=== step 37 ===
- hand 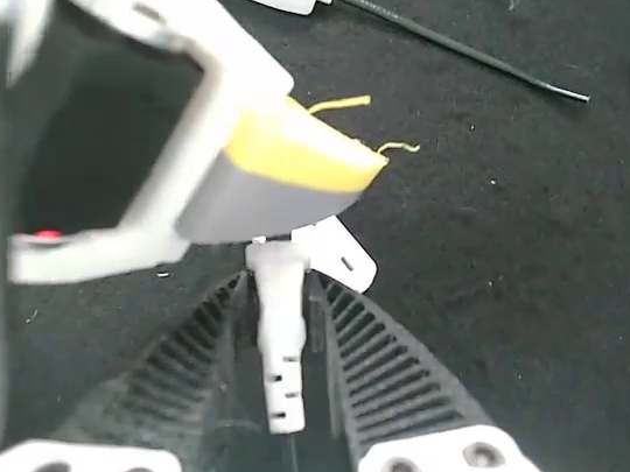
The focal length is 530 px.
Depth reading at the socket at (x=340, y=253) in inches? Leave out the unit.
7.7

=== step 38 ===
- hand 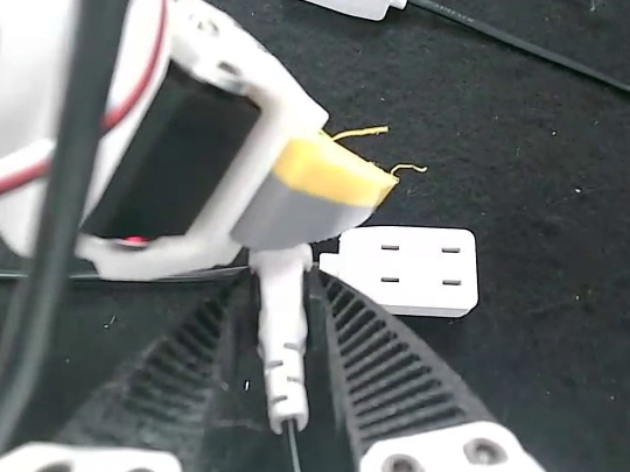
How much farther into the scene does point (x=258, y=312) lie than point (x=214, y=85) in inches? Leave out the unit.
1.4

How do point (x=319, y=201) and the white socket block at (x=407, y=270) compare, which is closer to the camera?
point (x=319, y=201)

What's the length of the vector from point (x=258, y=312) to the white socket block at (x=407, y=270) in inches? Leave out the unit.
3.0

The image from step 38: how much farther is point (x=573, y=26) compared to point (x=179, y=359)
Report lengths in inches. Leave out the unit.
6.2

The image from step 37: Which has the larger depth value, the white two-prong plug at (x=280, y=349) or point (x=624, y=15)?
point (x=624, y=15)

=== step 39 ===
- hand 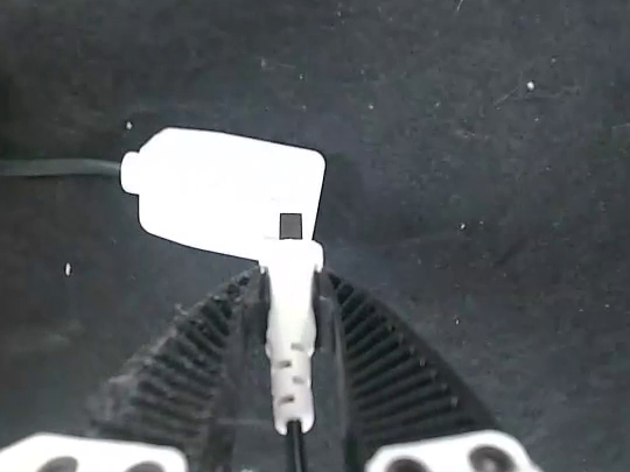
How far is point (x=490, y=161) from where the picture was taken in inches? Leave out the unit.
6.0

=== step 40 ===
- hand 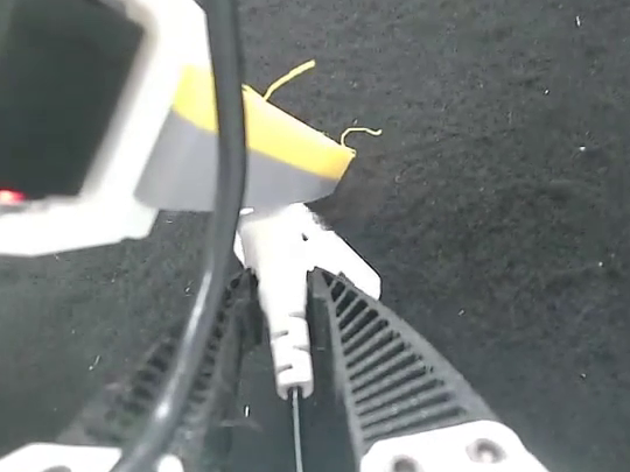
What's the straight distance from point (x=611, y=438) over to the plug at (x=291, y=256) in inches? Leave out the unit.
4.7

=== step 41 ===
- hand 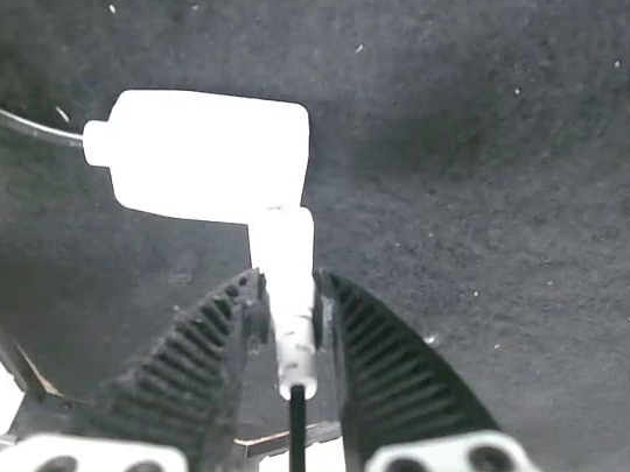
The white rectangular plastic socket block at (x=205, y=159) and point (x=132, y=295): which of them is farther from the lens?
point (x=132, y=295)

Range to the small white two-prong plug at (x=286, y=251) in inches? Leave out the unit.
5.0

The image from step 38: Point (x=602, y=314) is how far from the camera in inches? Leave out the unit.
8.1

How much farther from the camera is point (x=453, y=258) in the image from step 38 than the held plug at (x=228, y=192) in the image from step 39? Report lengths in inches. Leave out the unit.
1.7

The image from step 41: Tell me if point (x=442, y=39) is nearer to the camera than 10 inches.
yes

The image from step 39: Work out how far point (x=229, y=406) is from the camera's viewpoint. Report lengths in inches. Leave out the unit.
3.8

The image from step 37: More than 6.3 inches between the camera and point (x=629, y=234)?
yes

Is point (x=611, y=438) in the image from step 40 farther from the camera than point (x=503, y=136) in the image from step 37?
no

